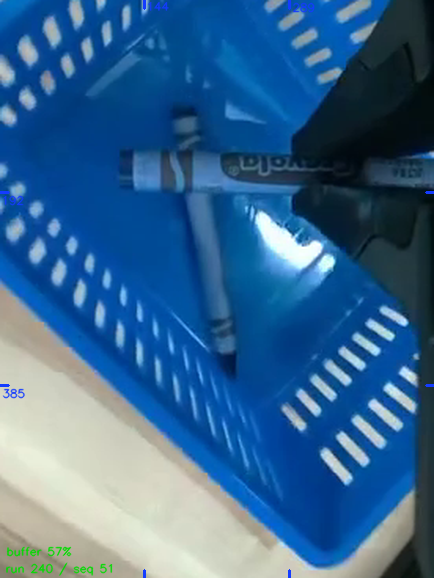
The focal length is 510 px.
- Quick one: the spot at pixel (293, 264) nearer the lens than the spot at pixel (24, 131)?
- No.
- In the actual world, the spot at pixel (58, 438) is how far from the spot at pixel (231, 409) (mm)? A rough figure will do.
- 58 millimetres.
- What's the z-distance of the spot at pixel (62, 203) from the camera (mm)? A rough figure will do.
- 152 millimetres.
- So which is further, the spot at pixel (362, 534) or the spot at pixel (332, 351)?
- The spot at pixel (332, 351).
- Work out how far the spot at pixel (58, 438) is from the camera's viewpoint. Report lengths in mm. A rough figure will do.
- 173 millimetres.
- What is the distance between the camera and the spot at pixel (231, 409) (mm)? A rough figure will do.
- 161 millimetres.
